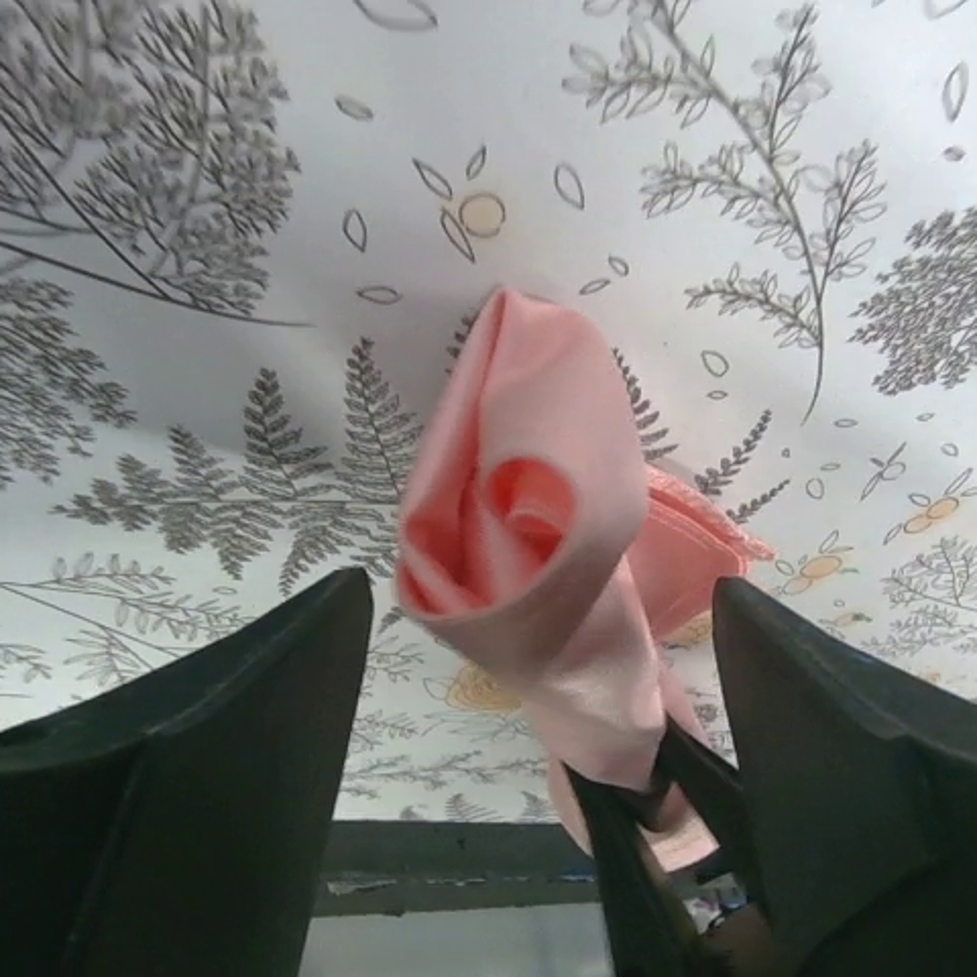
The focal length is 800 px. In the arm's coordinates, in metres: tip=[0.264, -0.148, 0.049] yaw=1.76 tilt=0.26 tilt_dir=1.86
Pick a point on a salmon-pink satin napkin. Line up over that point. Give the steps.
Salmon-pink satin napkin: at (554, 554)
Where the gripper would land: (538, 592)
Gap right in the picture ≈ 0.001 m
Gap up in the picture ≈ 0.021 m
Picture right, in the arm's axes = (cos(yaw), sin(yaw)) = (cos(1.76), sin(1.76)) = (-0.188, 0.982)
Picture up, in the arm's axes = (-sin(yaw), cos(yaw)) = (-0.982, -0.188)
Move = gap right * picture right + gap up * picture up = 0.001 * (-0.188, 0.982) + 0.021 * (-0.982, -0.188) = (-0.021, -0.003) m
Goal = tip + move = (0.264, -0.148) + (-0.021, -0.003) = (0.243, -0.151) m
Length of the move = sqrt((-0.021)^2 + (-0.003)^2) = 0.021 m
Lined up already (within 0.02 m)? 0.021 >= 0.02, so no
